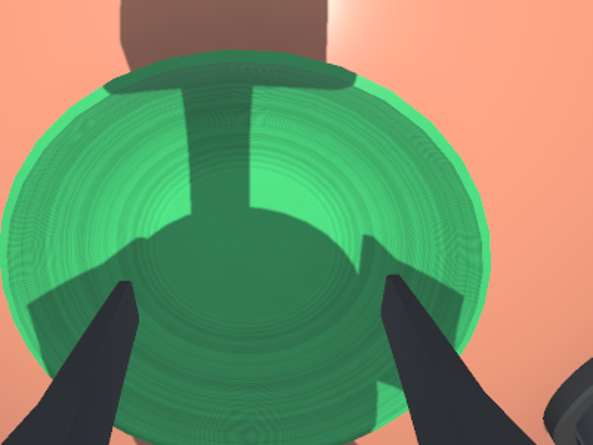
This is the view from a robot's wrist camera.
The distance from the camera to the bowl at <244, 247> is 6.7 inches.
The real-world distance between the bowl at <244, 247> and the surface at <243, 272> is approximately 0.5 inches.
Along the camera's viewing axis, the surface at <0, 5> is 4.7 inches out.
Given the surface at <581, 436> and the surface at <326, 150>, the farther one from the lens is the surface at <581, 436>.
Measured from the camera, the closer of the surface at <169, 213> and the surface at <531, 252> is the surface at <169, 213>.
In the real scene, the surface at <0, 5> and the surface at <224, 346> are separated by 6.6 inches, point to point.
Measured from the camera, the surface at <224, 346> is 7.4 inches away.
